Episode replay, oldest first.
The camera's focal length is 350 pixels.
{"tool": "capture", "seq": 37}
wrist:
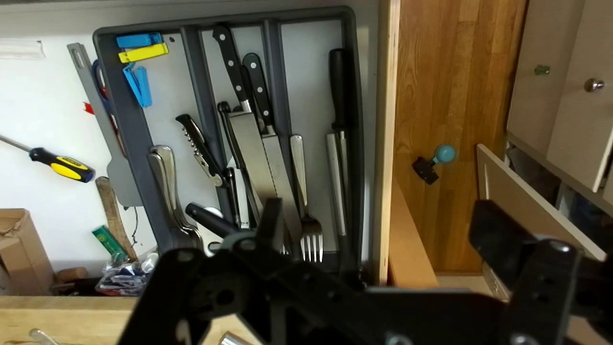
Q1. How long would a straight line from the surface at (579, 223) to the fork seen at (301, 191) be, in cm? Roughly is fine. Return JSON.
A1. {"answer_cm": 84}

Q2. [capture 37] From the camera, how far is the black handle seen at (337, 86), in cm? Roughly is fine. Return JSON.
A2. {"answer_cm": 48}

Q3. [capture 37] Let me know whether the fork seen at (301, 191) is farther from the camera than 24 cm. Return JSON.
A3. {"answer": true}

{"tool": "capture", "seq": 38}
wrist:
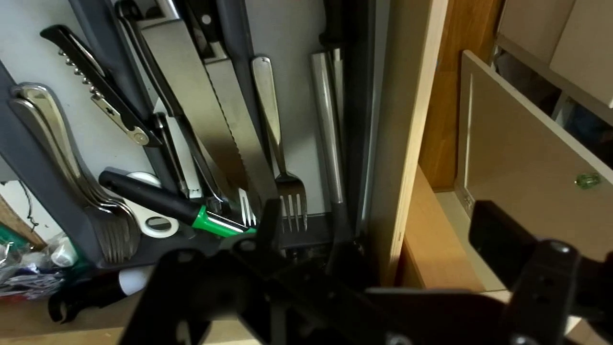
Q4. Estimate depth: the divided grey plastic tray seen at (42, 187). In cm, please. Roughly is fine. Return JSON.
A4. {"answer_cm": 36}

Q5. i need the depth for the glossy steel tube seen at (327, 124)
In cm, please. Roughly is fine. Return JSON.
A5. {"answer_cm": 34}

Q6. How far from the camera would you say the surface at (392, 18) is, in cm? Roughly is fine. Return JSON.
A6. {"answer_cm": 30}

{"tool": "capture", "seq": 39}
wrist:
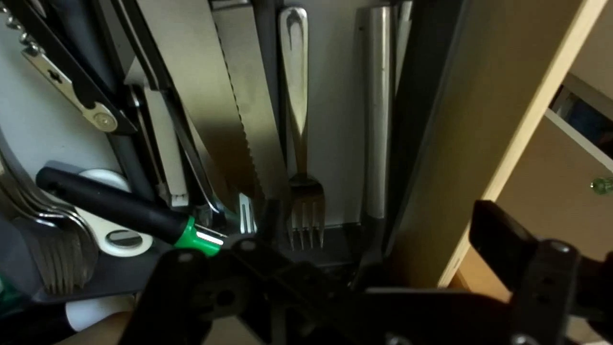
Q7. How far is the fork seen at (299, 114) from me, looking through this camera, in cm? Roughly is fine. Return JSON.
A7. {"answer_cm": 27}

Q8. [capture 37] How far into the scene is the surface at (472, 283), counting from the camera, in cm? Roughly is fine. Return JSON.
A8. {"answer_cm": 144}

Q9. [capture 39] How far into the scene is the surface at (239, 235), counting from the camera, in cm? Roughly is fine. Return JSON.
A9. {"answer_cm": 34}

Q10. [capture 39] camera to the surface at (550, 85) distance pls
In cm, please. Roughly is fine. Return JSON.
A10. {"answer_cm": 18}

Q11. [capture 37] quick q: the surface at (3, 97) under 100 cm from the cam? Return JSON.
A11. {"answer": true}

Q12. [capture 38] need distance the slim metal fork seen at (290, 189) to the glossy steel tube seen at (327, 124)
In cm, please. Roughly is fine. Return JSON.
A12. {"answer_cm": 11}

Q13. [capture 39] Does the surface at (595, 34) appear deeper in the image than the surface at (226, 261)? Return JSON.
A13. {"answer": true}

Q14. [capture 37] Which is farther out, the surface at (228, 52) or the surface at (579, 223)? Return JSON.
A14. {"answer": "surface at (579, 223)"}

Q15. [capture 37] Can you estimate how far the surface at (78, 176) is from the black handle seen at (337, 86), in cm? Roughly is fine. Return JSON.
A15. {"answer_cm": 43}

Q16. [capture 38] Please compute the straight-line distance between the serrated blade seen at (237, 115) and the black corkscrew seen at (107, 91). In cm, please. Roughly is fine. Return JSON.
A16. {"answer_cm": 12}

